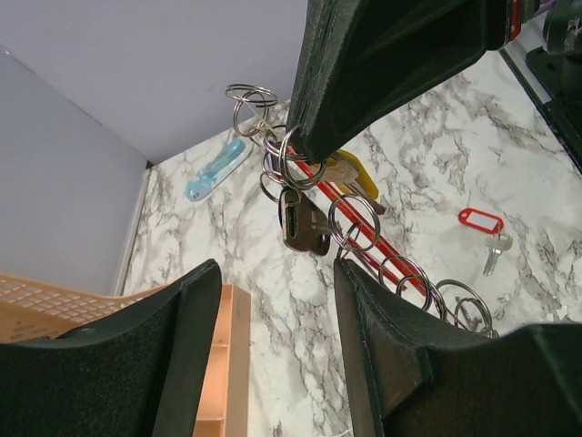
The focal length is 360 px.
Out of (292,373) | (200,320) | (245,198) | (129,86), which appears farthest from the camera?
(129,86)

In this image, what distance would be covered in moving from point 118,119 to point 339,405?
2.352 feet

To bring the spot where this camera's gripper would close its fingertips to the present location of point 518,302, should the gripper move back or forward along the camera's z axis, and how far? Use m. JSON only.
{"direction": "forward", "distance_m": 0.195}

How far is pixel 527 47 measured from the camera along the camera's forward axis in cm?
47.9

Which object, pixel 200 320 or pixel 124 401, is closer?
pixel 124 401

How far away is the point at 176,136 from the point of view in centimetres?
81.7

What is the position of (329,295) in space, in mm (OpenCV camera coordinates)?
(44, 90, 447)

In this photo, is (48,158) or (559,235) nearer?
(559,235)

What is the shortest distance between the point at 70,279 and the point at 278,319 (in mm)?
398

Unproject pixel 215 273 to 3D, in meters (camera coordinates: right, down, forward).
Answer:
(-0.030, 0.019, 0.135)

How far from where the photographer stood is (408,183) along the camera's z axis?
47.1 centimetres

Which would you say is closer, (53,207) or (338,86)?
(338,86)

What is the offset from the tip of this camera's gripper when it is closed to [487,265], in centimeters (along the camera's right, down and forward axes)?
(21.2, 2.6, 22.5)

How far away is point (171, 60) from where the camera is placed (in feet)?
2.179

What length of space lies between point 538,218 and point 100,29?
28.33 inches

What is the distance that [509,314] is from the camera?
1.125ft

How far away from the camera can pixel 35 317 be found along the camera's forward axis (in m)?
0.531

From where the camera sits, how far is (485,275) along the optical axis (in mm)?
371

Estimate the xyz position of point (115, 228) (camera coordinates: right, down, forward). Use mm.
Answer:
(-369, 10, 730)

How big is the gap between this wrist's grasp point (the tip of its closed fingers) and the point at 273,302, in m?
0.345

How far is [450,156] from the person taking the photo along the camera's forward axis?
0.461 meters

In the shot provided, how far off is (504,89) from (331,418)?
46.2 centimetres

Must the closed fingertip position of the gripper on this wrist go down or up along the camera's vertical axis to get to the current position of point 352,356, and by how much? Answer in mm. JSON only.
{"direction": "down", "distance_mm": 22}

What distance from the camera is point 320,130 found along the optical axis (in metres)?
0.122

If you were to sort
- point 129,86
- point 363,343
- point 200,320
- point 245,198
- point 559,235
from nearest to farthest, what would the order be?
point 363,343
point 200,320
point 559,235
point 245,198
point 129,86

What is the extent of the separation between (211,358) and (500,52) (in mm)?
584

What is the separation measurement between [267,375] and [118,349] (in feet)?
1.334
